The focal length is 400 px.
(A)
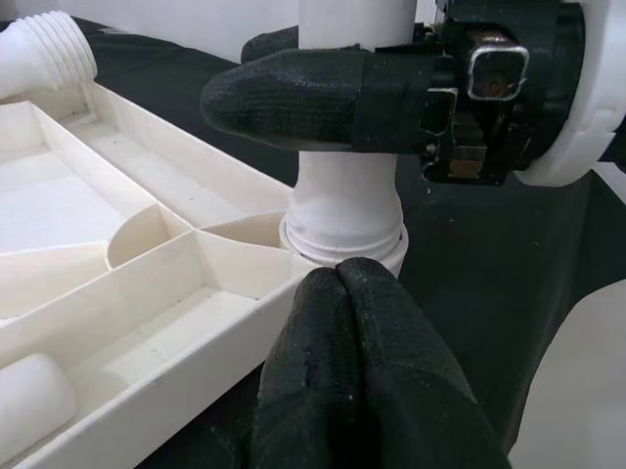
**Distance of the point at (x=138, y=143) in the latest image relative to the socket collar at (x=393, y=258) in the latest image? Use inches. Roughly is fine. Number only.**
8

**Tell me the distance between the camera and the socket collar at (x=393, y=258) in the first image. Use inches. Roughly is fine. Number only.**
5

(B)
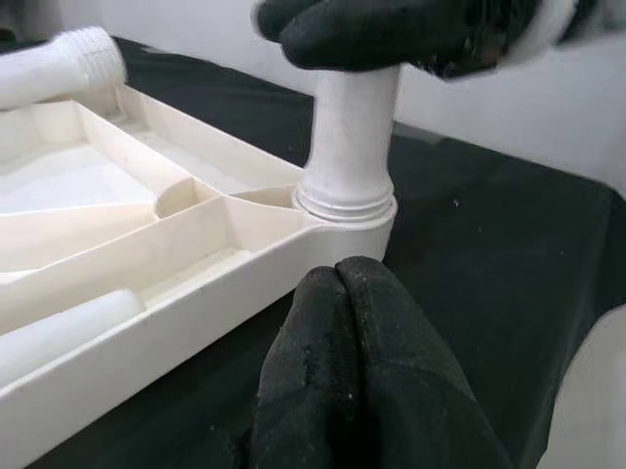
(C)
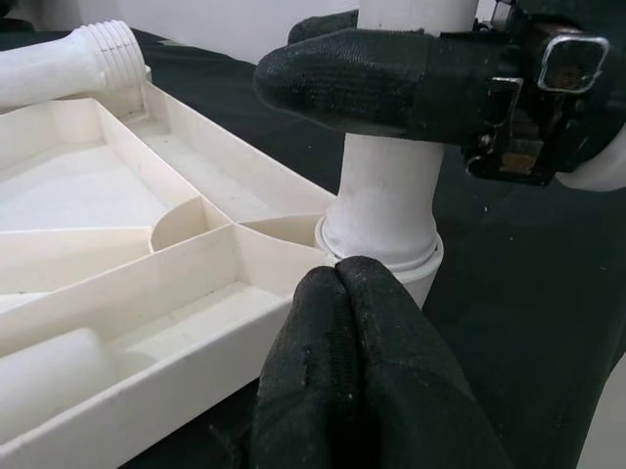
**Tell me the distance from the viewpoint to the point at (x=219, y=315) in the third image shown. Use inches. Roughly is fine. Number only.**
6

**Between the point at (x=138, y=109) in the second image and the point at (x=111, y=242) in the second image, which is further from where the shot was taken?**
point at (x=138, y=109) in the second image

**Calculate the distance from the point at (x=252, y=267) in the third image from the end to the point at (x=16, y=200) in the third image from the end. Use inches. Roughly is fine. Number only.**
6

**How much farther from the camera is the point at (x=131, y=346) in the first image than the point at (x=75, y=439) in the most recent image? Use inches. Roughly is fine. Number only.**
2

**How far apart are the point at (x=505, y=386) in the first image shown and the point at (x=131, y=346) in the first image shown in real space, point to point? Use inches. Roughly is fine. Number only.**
5

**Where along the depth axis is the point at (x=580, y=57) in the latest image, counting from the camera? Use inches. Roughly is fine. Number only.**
3

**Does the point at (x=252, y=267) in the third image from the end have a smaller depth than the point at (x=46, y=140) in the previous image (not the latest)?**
Yes.

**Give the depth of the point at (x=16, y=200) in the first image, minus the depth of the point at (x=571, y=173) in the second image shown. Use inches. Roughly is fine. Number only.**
-7

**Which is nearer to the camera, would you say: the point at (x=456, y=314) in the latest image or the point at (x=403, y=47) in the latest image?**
point at (x=403, y=47) in the latest image

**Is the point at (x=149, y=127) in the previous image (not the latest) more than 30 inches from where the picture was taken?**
No.

